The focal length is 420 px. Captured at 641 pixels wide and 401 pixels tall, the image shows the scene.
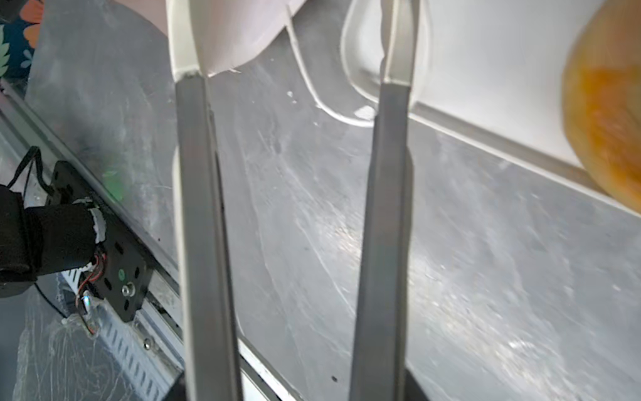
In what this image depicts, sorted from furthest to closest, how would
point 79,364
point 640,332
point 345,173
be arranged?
1. point 79,364
2. point 345,173
3. point 640,332

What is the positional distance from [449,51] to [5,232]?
14.09 inches

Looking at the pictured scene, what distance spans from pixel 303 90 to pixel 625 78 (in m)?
0.184

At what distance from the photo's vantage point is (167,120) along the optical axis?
378 millimetres

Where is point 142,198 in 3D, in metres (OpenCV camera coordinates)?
(-0.175, -0.004, 0.405)

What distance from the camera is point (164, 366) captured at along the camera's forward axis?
389 mm

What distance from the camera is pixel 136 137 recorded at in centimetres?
40.4

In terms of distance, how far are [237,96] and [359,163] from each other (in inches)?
4.70

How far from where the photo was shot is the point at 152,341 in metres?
0.395

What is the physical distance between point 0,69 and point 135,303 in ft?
1.418

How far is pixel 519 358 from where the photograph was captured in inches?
9.34

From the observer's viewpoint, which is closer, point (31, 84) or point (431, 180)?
point (431, 180)

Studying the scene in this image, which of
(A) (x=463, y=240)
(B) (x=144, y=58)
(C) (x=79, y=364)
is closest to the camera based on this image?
(A) (x=463, y=240)

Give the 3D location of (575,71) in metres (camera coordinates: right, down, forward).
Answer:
(0.109, -0.053, 0.184)

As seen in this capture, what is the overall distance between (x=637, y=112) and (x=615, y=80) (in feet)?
0.046

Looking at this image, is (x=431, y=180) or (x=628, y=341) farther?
(x=431, y=180)

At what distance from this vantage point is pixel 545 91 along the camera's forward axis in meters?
0.215

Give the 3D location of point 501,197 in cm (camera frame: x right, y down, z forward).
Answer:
(9.5, -0.3, 23.4)

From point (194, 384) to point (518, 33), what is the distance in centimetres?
21.8

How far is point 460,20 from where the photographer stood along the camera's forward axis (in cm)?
23.2

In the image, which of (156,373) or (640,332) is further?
(156,373)

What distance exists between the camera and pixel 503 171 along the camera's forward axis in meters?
0.232

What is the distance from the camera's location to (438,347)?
0.259 meters
